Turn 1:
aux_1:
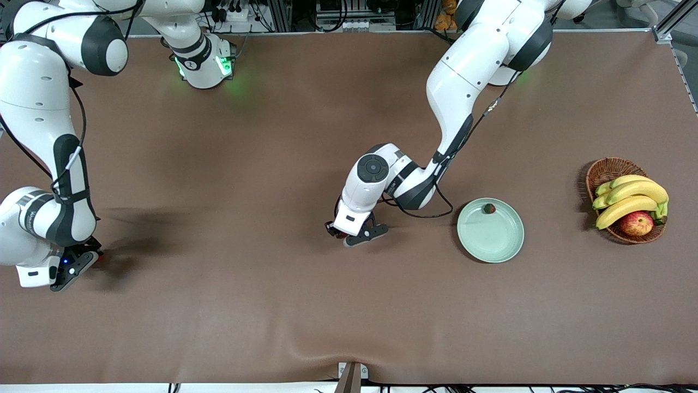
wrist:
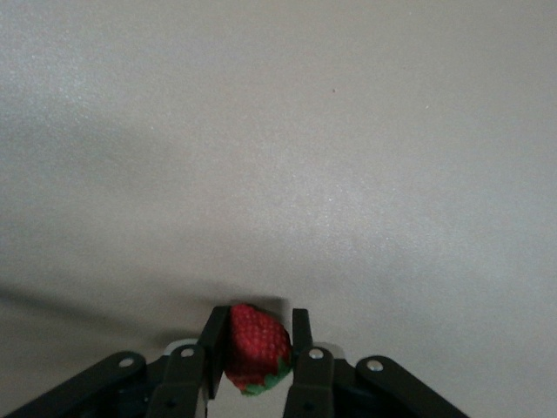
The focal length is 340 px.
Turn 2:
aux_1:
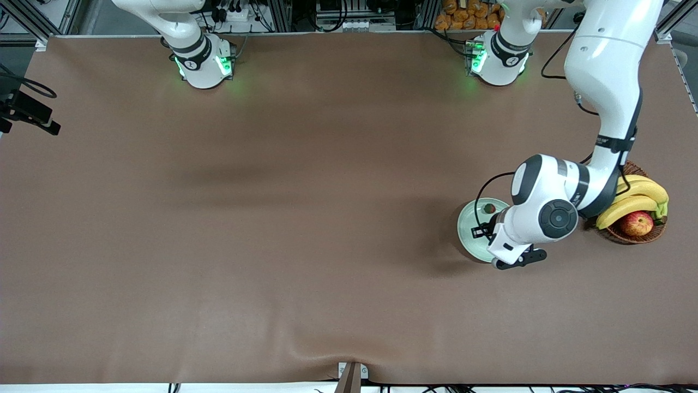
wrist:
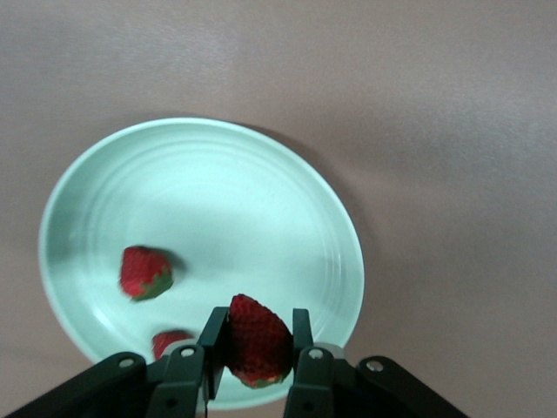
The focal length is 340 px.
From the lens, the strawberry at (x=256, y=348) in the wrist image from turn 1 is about 5.3 inches away.
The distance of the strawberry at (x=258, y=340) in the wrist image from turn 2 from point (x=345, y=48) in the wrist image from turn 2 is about 6.2 inches.
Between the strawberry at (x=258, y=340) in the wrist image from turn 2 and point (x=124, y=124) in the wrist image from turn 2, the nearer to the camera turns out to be the strawberry at (x=258, y=340) in the wrist image from turn 2.
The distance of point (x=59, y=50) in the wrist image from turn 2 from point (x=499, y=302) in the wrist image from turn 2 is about 12.7 inches.
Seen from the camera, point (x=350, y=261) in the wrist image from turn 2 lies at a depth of 8.0 inches.
